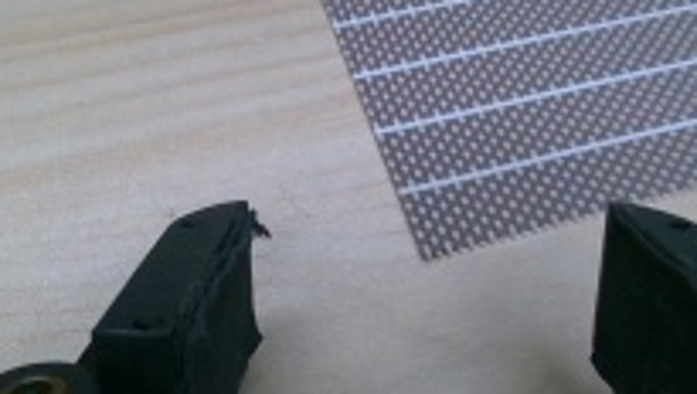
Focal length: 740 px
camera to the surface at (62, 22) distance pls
Estimated at 141 millimeters.
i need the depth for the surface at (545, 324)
About 114 millimeters.
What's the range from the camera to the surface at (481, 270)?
That's 118 millimeters.
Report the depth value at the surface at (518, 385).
The depth is 109 millimeters.
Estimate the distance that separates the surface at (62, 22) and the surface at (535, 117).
Straight line: 90 millimeters.
